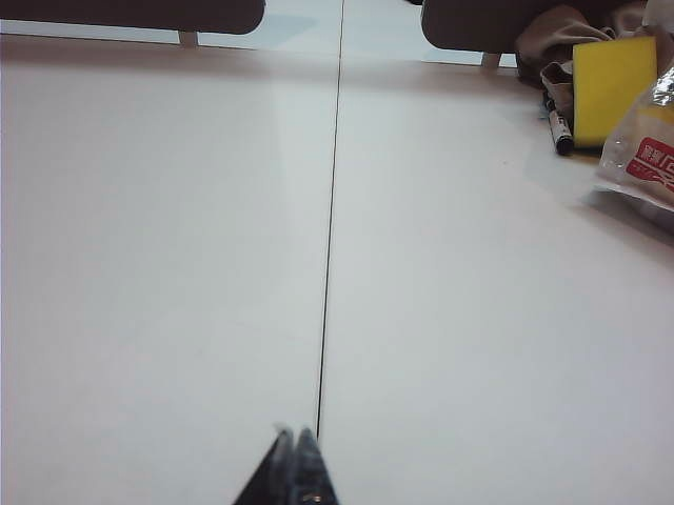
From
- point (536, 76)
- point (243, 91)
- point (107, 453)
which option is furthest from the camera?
point (536, 76)

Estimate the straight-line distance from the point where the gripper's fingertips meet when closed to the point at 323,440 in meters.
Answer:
0.13

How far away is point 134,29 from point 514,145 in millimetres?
539

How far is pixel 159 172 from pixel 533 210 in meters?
0.30

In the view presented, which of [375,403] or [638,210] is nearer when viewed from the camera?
[375,403]

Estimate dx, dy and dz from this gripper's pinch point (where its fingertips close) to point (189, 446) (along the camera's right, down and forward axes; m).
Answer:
(-0.058, 0.048, 0.114)

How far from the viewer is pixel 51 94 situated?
0.49 metres

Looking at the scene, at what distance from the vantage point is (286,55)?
64.3 centimetres

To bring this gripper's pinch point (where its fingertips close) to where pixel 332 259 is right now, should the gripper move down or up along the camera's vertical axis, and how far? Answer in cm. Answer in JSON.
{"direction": "up", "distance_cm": 3.2}

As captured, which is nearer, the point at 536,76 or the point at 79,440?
the point at 79,440

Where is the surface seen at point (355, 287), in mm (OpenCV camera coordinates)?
(8, 23, 296)

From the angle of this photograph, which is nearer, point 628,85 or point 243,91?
point 628,85

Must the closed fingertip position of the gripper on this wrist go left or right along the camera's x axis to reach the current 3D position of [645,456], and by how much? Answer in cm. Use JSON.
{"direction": "right", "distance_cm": 14.8}

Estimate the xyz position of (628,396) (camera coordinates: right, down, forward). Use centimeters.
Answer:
(14.6, 7.5, 24.7)

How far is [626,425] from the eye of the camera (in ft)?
0.77

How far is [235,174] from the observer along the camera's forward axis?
394 millimetres

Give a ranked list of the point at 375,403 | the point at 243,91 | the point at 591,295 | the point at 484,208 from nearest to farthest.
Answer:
the point at 375,403
the point at 591,295
the point at 484,208
the point at 243,91

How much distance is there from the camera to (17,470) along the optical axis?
196mm

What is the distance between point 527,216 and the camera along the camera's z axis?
374mm

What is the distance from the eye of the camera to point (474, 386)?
245mm

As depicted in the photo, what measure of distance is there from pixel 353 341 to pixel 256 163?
208mm

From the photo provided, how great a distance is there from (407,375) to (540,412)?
0.07 m

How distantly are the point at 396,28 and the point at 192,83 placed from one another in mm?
397

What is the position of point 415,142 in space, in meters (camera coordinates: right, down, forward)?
(0.070, -0.105, 0.462)

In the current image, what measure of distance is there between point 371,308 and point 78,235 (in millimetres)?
199

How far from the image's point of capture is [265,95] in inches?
20.80

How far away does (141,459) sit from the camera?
8.03 inches
